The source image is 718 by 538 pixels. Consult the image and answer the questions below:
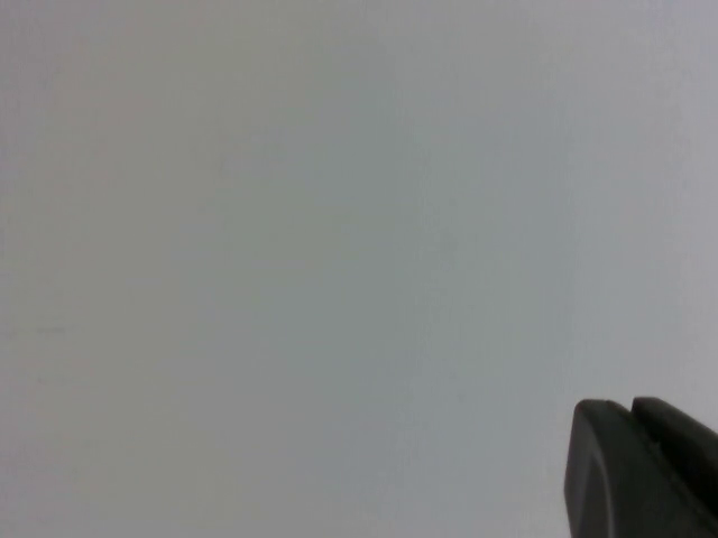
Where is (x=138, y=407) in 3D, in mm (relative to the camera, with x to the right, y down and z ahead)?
(-175, 108, 534)

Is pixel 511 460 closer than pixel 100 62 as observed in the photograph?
No

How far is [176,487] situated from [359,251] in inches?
9.43

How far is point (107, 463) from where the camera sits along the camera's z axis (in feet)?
1.758

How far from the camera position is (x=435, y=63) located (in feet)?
1.719

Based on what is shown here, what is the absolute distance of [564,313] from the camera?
1.843 ft

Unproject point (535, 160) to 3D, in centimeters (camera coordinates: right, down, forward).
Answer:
(14.0, -8.9, 54.1)

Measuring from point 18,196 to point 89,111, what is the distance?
8.3 cm

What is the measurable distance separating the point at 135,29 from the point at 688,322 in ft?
1.616

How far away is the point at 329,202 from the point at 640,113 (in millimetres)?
260

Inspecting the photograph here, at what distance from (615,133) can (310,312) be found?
0.284m

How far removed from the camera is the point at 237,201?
52.3cm

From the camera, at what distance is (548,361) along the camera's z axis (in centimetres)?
56.8

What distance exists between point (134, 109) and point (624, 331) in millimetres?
428

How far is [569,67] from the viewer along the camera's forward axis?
534mm

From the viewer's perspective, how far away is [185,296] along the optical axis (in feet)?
1.731

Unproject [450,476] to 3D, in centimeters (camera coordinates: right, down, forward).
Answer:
(7.7, 17.6, 57.7)

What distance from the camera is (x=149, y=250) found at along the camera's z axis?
20.51 inches

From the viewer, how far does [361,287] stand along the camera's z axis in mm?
540
